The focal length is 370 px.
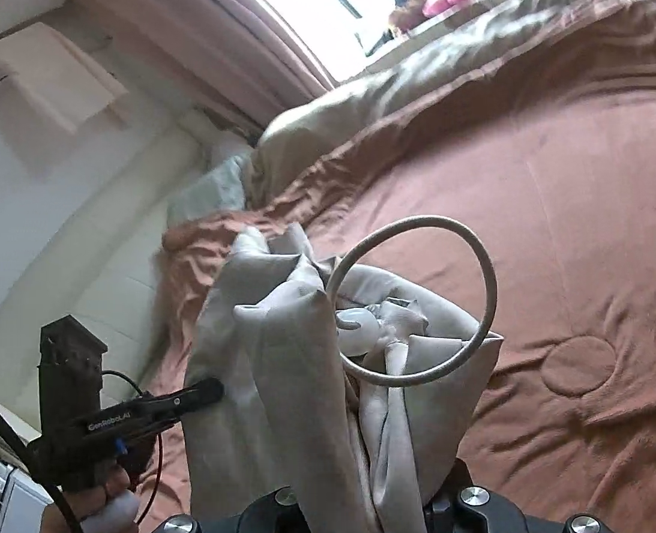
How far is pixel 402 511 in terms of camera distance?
0.067 m

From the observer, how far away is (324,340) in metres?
0.081

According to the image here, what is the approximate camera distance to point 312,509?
0.067 m

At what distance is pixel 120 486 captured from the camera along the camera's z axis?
0.630ft

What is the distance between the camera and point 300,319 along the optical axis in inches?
3.22

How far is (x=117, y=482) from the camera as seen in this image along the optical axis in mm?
191

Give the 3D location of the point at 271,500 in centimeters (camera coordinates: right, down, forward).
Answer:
(-1.5, 5.5, 7.7)

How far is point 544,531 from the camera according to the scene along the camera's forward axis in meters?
0.056

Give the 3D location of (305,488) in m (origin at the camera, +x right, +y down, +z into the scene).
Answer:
(-0.006, 0.046, 0.070)

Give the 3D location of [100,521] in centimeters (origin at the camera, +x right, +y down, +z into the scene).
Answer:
(-16.1, 15.5, 17.4)

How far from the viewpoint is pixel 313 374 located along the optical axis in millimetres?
78

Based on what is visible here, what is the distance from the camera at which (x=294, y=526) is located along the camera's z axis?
0.234 ft
